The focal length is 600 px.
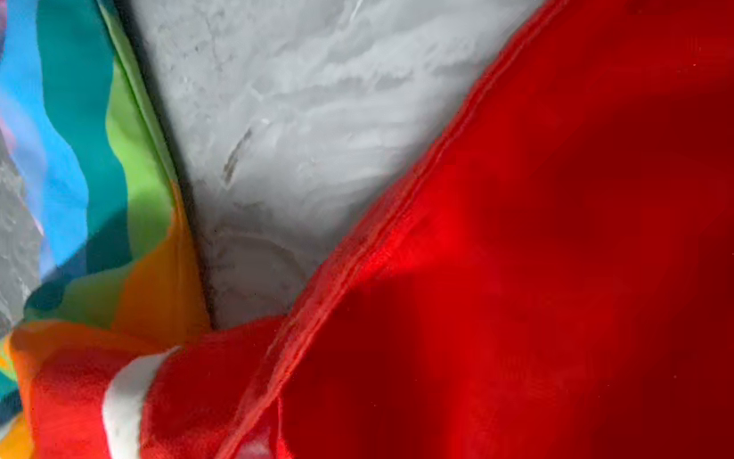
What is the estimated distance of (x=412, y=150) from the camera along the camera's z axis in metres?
0.152

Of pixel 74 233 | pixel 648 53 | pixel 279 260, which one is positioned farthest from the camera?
pixel 74 233

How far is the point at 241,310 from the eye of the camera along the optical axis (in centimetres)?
21.3

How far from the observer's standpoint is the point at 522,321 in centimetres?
12.1

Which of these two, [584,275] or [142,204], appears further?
[142,204]

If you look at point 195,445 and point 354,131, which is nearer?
point 195,445

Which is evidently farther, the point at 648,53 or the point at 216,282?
the point at 216,282

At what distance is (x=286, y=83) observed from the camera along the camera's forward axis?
184 mm

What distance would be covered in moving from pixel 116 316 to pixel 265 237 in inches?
2.86

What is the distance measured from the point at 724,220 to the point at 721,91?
0.80 inches

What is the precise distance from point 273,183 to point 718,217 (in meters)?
0.130

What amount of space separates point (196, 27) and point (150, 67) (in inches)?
1.53

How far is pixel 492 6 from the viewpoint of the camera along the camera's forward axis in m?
0.132

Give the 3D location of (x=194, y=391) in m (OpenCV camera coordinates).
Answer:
(-0.042, 0.037, 0.147)

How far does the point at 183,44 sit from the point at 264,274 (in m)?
0.088

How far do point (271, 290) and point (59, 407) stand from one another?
0.067 metres

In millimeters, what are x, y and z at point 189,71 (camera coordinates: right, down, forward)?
(-66, -55, 223)

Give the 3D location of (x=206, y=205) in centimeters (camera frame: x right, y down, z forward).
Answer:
(-6.0, -0.9, 22.4)

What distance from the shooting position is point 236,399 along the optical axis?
14.0 centimetres

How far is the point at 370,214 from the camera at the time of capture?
6.12 inches

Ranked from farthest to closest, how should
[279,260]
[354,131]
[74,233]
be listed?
[74,233], [279,260], [354,131]

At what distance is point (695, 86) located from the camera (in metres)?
0.100

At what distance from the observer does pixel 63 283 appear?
0.859 ft
